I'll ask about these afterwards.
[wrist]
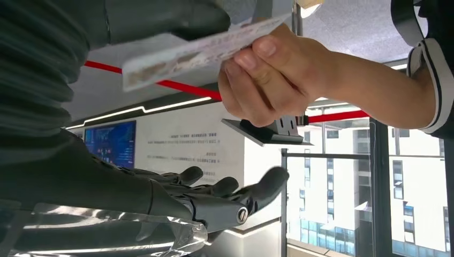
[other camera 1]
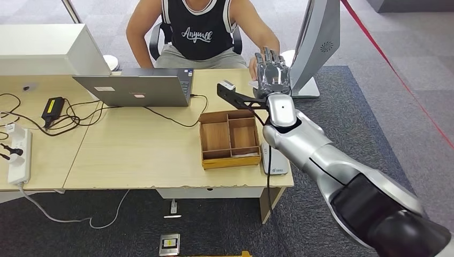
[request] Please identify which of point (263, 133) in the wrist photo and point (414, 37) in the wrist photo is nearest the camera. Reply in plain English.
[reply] Point (414, 37) in the wrist photo, I think.
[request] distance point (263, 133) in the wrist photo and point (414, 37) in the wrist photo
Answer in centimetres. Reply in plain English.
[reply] My estimate is 67.2 cm.
